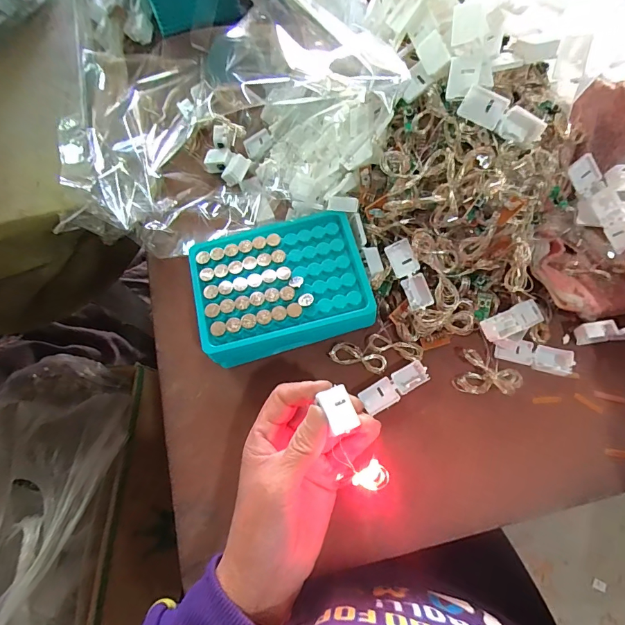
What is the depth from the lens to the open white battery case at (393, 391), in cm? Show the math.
Edges: (363, 406), (426, 368)
True size across the line of sight ≈ 5.8 cm
Size in the image = sqrt((426 - 363)^2 + (406 - 368)^2) = 74 px
Focal length ≈ 390 px
Distance = focal length * true size / size in the image = 390 * 5.8 / 74 = 30.6 cm
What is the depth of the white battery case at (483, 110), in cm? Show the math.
Edges: (463, 98), (502, 118)
True size across the line of sight ≈ 2.9 cm
Size in the image = sqrt((502 - 463)^2 + (118 - 98)^2) = 44 px
Distance = focal length * true size / size in the image = 390 * 2.9 / 44 = 25.7 cm
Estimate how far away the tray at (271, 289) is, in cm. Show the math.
Edges: (195, 311), (363, 263)
True size across the line of sight ≈ 14.4 cm
Size in the image = sqrt((363 - 195)^2 + (311 - 263)^2) = 175 px
Distance = focal length * true size / size in the image = 390 * 14.4 / 175 = 32.1 cm
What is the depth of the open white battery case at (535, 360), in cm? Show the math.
Edges: (495, 347), (575, 365)
True size across the line of sight ≈ 6.5 cm
Size in the image = sqrt((575 - 495)^2 + (365 - 347)^2) = 82 px
Distance = focal length * true size / size in the image = 390 * 6.5 / 82 = 30.9 cm
